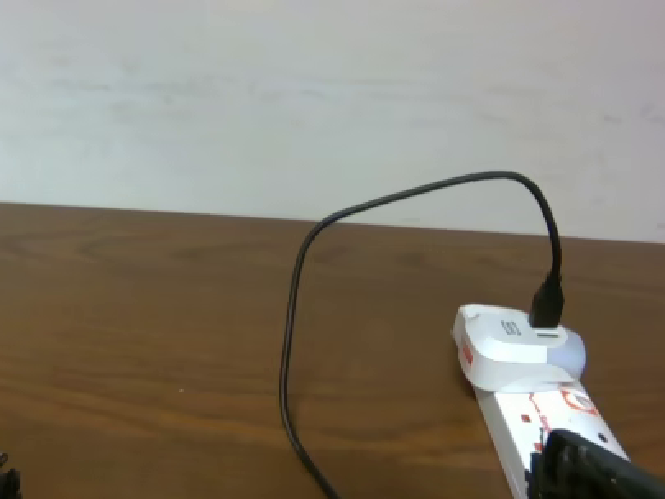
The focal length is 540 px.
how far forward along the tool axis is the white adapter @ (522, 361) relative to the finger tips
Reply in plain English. About 8.3 in along the axis.
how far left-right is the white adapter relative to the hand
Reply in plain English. 6.4 in to the right to line up with the white adapter.
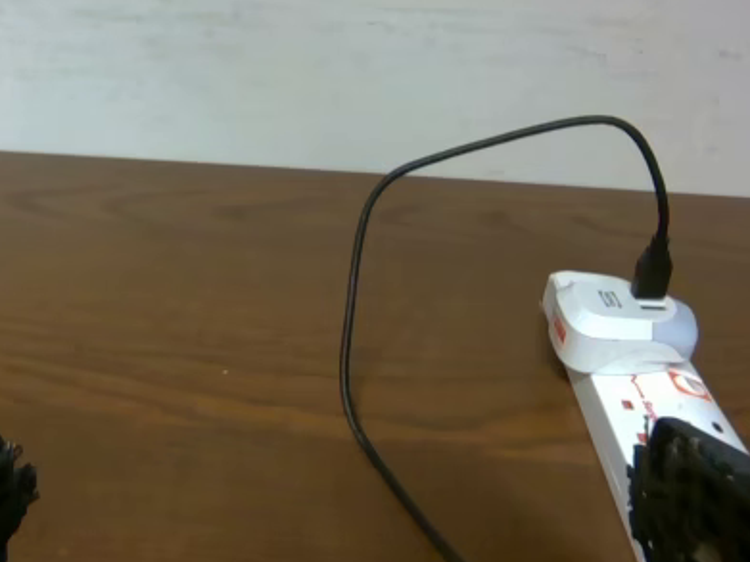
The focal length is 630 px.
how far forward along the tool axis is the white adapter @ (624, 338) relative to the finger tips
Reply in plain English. About 8.3 in along the axis.
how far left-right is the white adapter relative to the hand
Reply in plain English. 6.4 in to the right to line up with the white adapter.
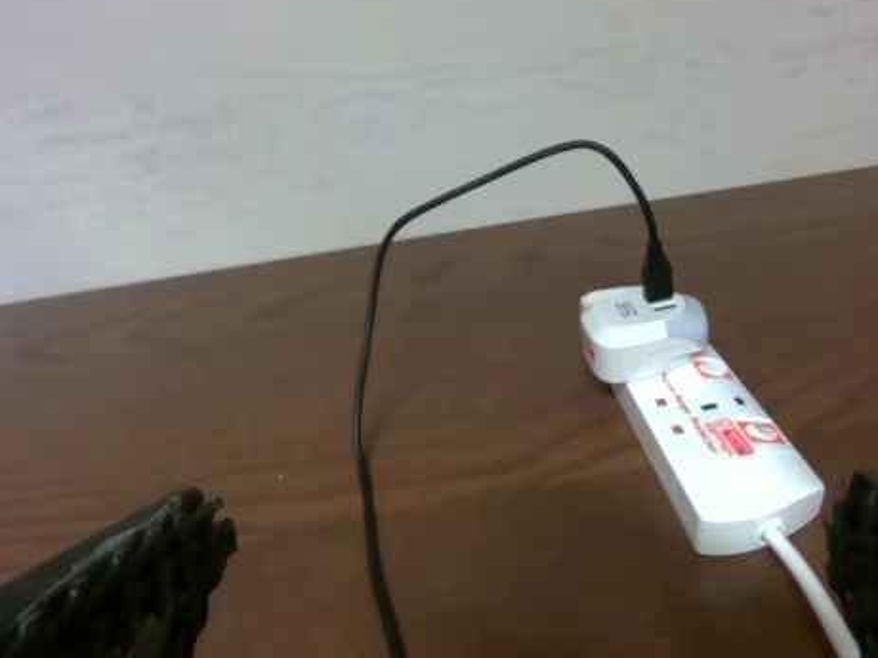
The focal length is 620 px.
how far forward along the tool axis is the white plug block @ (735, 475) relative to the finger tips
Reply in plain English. About 6.1 in along the axis.
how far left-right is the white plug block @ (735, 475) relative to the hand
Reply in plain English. 4.0 in to the right to line up with the white plug block @ (735, 475).
